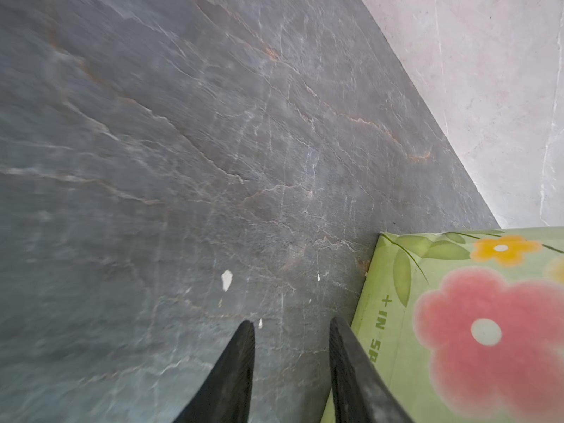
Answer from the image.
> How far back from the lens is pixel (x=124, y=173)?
4.7 inches
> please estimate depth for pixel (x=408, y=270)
6.8 inches
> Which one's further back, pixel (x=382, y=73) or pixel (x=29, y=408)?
pixel (x=382, y=73)
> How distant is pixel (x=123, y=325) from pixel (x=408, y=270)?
6.9 inches
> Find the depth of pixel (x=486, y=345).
4.3 inches
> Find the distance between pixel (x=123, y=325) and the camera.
4.4 inches
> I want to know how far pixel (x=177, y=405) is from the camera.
4.7 inches
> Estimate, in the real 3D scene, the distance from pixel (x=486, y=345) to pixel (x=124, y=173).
7.5 inches
